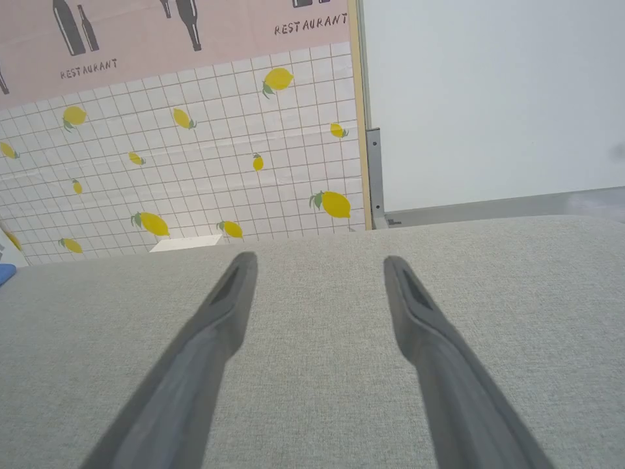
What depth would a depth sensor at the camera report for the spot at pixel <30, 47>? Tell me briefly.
Around 77.9 cm.
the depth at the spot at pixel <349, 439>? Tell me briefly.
Depth: 19.6 cm.
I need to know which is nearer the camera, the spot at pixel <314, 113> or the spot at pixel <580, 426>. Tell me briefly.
Looks like the spot at pixel <580, 426>.
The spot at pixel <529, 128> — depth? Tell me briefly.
Roughly 94.6 cm.
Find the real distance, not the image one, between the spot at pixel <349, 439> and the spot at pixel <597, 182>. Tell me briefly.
They're about 123.6 cm apart.
